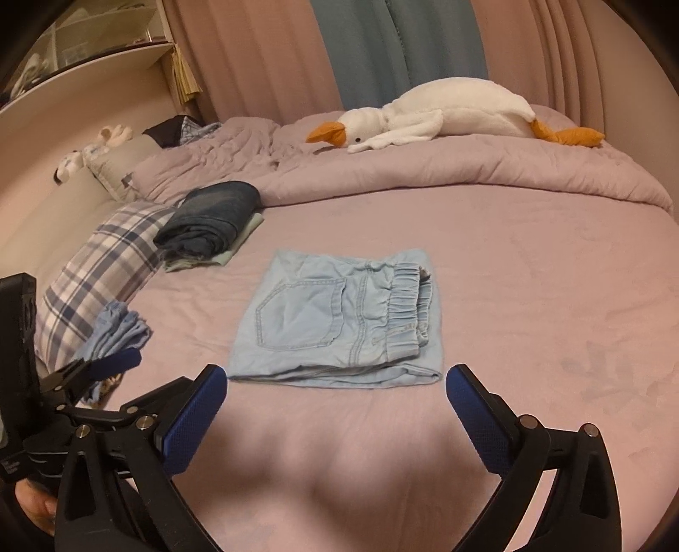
Operator: which is nearer, the spot at x=287, y=209 or the spot at x=385, y=278
Format: JSON
Robot: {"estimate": "spot at x=385, y=278"}
Operator: Is the spot at x=553, y=363 nearer to the camera than the spot at x=175, y=145, or the other way round? Format: JSON
Robot: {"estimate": "spot at x=553, y=363"}
Operator: How far away from the viewer does the spot at x=149, y=215 sit? [centimeters] Format: JSON
Robot: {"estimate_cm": 55.7}
Operator: Estimate the camera's range to the spot at x=272, y=480. [centimeters] Format: JSON
Robot: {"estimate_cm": 18.0}
Operator: Check whether the distance from the camera to the spot at x=252, y=83 is below 150 cm. Format: JSON
Robot: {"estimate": true}
